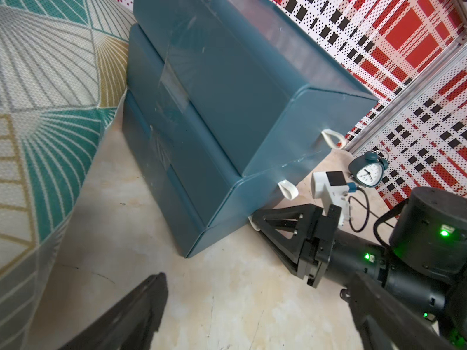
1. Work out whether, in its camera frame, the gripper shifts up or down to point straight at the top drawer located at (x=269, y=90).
up
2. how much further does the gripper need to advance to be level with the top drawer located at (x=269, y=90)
5.4 cm
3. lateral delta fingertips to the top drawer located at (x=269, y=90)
right 0.7 cm
